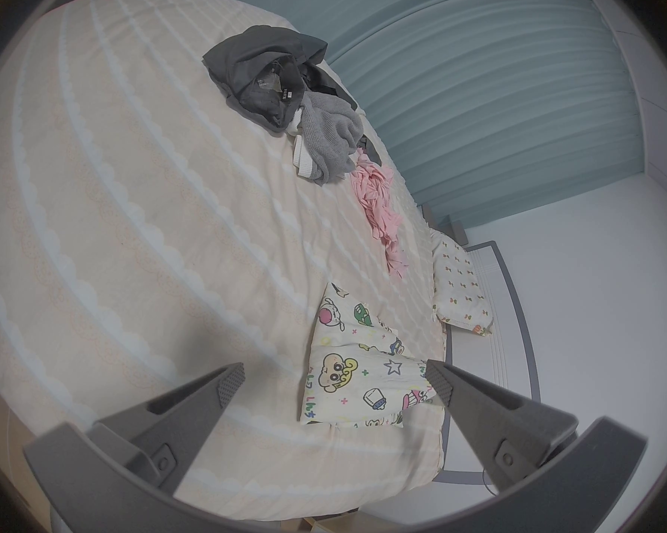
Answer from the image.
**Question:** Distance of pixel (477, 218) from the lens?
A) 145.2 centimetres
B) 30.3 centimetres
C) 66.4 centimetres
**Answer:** A

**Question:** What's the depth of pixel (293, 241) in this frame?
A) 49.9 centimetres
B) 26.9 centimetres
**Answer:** B

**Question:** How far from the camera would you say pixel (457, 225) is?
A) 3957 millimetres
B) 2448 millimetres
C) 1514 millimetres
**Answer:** C

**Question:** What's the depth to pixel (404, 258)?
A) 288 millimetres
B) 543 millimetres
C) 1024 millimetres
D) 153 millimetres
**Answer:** B

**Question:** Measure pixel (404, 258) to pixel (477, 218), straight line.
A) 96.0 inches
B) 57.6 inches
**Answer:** B

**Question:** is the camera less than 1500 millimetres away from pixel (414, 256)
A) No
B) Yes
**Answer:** B

